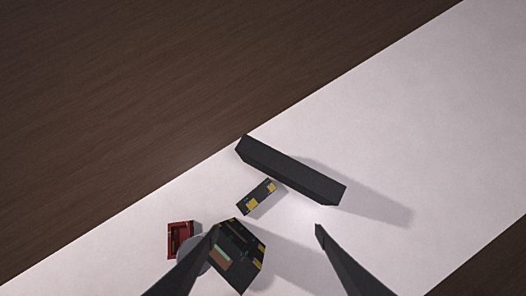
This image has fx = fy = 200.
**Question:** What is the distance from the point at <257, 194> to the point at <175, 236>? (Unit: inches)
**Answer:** 9.2

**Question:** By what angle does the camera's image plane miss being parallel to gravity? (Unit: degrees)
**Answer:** 74

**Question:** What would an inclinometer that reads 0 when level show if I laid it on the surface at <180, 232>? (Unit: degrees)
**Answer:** 0

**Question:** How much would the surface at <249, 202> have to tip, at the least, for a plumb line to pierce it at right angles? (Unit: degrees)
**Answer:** 0

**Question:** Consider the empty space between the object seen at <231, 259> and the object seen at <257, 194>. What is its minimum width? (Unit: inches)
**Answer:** 0.8

